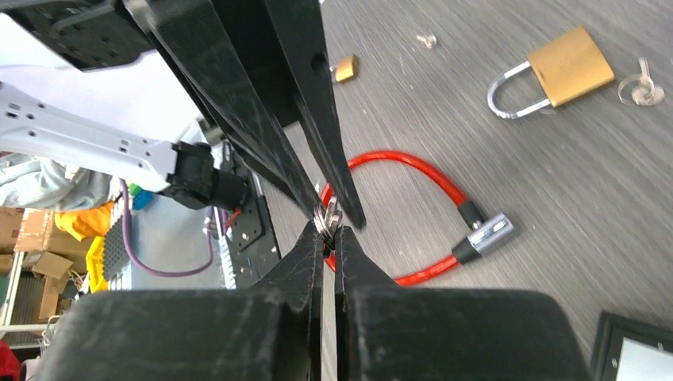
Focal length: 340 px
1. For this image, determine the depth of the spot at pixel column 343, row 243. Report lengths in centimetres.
11.5cm.
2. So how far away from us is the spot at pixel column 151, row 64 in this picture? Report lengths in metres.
0.684m.
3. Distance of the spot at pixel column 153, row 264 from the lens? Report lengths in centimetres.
74.9cm.
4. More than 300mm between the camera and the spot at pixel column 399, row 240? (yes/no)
Yes.
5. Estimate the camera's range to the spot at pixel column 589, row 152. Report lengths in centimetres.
29.9cm.
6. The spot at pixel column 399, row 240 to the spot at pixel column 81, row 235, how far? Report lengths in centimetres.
199.9cm.
